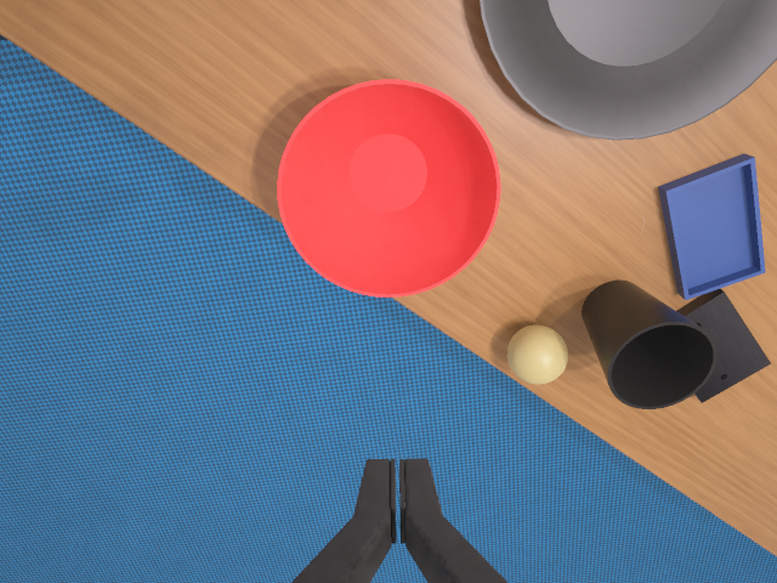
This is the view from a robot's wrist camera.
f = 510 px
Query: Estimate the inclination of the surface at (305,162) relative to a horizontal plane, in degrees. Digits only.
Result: 58
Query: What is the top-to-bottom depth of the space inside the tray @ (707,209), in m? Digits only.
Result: 0.010
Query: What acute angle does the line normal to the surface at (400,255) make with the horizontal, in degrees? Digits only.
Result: 36
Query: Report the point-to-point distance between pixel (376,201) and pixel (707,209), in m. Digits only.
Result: 0.294
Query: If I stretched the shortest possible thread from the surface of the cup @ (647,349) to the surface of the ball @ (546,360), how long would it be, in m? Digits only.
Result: 0.022
